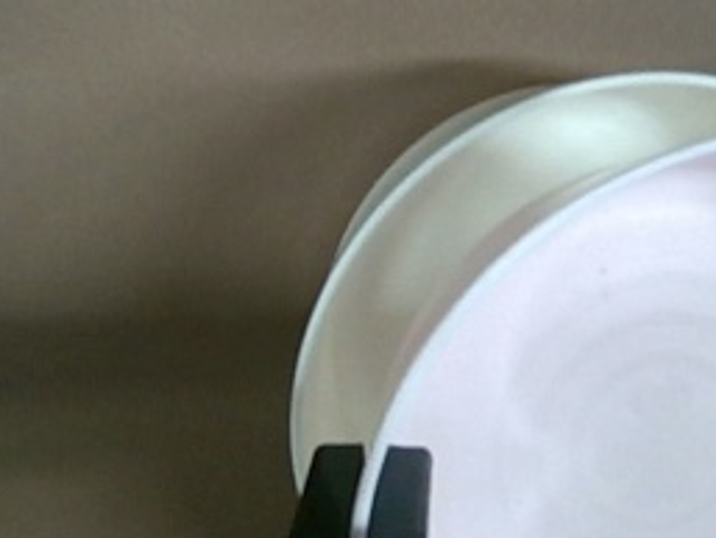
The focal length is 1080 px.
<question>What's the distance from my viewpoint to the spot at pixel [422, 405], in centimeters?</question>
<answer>18.6</answer>
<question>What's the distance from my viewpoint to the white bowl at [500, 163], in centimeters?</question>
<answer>19.2</answer>
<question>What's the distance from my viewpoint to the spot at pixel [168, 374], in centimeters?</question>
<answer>21.9</answer>
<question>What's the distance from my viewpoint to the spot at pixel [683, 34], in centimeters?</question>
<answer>20.9</answer>
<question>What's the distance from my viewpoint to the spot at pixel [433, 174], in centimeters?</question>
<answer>19.3</answer>
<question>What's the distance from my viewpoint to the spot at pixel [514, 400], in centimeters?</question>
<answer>19.3</answer>
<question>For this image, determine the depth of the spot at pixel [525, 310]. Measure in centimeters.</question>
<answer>19.0</answer>
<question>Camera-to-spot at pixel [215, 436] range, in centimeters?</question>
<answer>22.5</answer>
